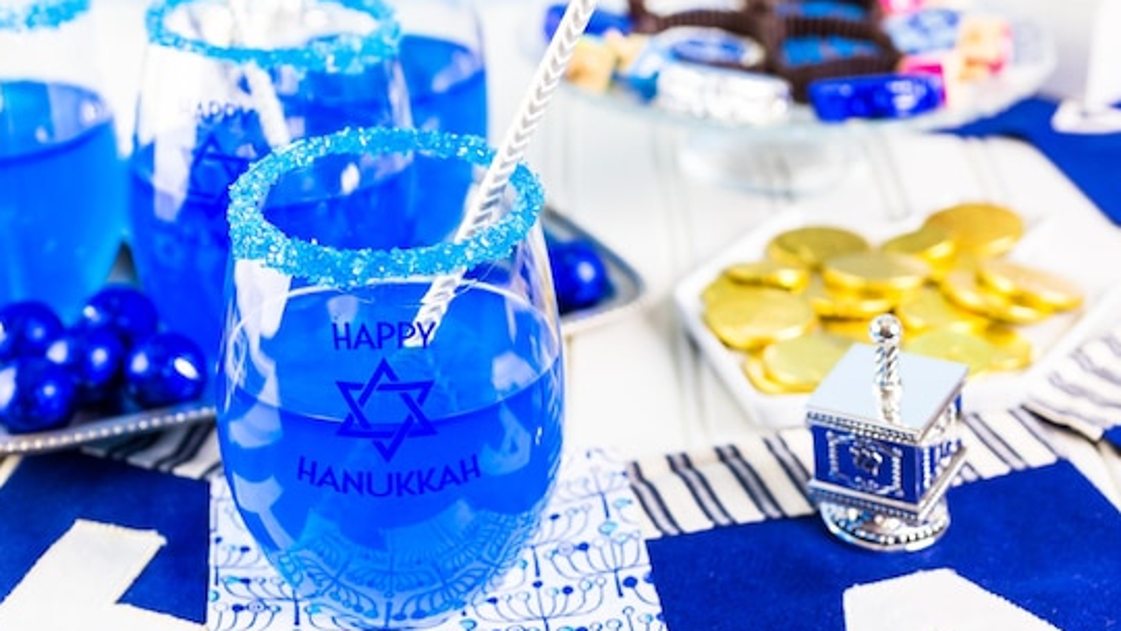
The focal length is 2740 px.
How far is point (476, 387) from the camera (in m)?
0.718
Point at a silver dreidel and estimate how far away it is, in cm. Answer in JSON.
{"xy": [887, 443], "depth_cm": 78.4}
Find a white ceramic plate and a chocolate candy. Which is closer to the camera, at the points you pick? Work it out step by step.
White ceramic plate: at (985, 389), depth ≈ 86.3 cm
Chocolate candy: at (875, 96), depth ≈ 98.3 cm
Compare the depths: 86.3 < 98.3
Closer to the camera: white ceramic plate
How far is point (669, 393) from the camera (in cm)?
88.9
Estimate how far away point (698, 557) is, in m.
0.793
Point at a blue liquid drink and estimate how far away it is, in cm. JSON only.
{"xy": [387, 382], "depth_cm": 70.8}
